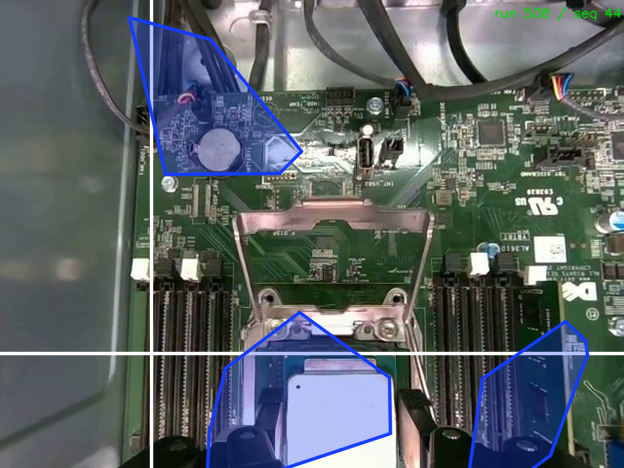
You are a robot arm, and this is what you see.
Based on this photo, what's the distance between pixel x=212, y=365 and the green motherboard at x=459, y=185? 13.4 centimetres
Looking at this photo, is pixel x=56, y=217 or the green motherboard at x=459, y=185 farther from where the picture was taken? the green motherboard at x=459, y=185
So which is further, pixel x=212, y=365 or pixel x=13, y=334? pixel x=212, y=365
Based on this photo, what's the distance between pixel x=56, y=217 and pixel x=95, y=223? 2.2 centimetres
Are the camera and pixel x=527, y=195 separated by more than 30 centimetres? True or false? false
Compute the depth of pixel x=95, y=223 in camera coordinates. 15.3 centimetres
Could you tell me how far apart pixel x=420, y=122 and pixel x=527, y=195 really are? 5.7 centimetres
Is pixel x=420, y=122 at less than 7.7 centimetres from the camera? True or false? false
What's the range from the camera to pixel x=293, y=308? 16.1 centimetres
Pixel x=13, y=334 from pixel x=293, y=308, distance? 9.4 centimetres
